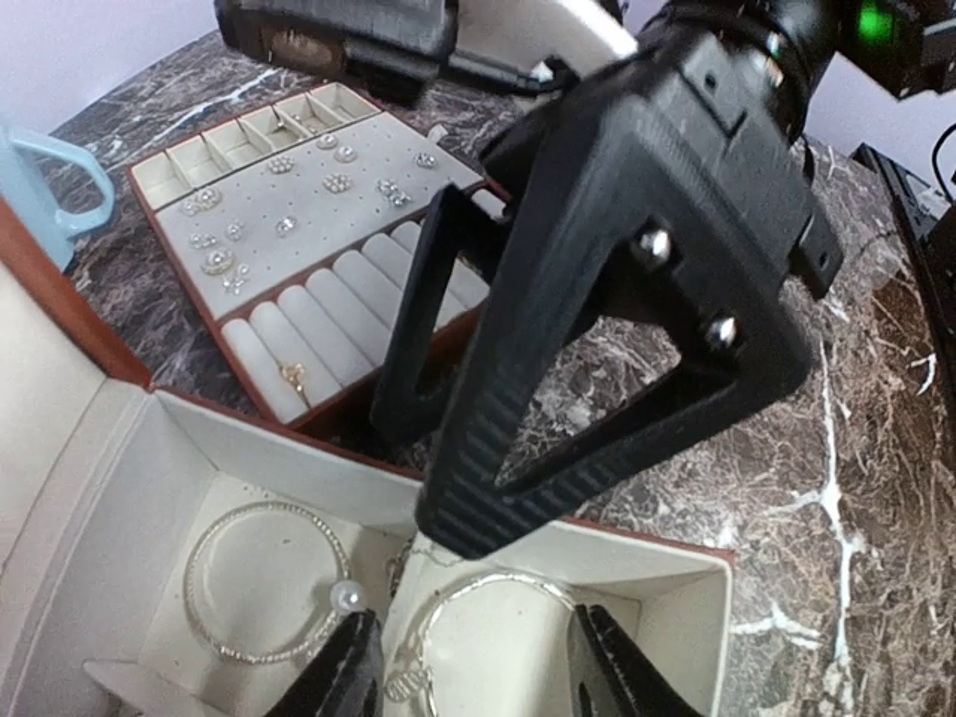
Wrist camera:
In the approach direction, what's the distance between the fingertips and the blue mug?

Around 6.1 inches

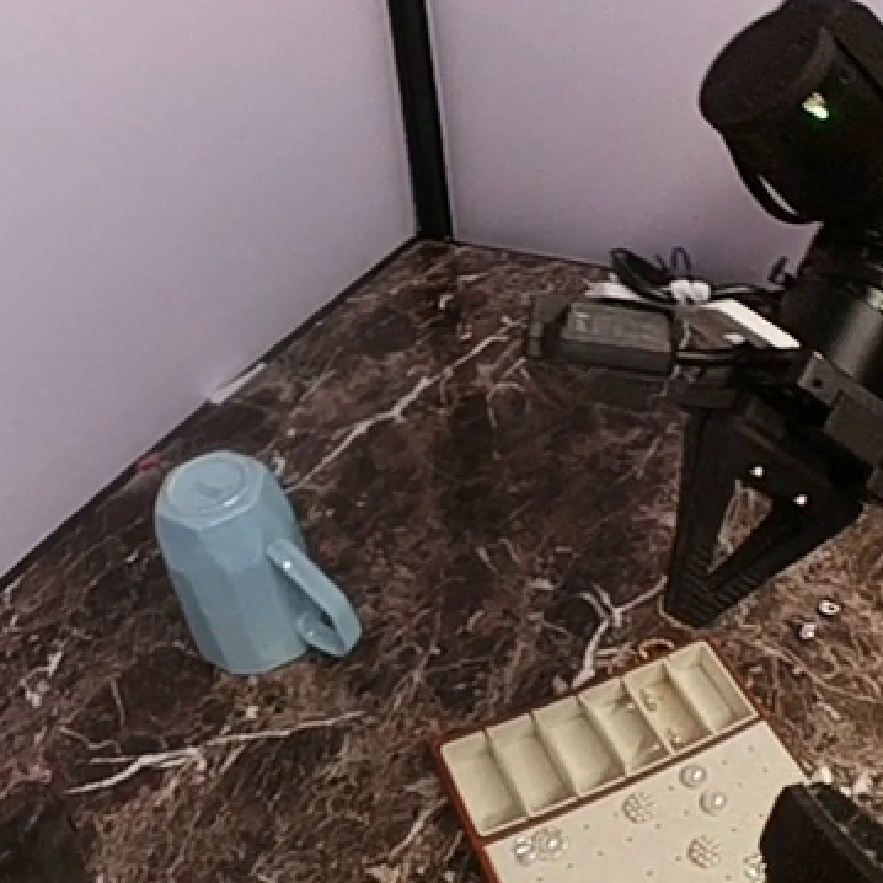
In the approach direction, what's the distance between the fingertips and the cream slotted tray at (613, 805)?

Around 7.1 inches

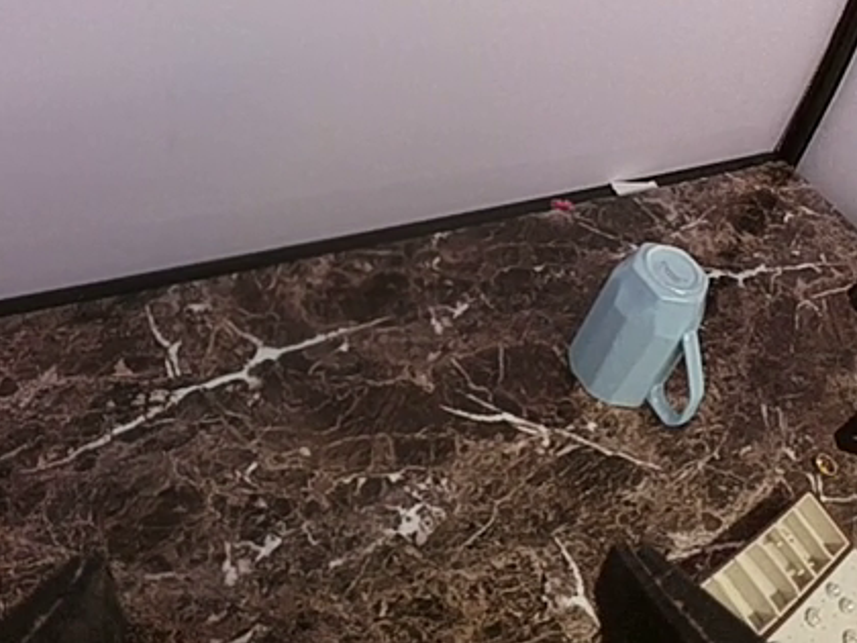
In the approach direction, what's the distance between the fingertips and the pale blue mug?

Around 12.8 inches

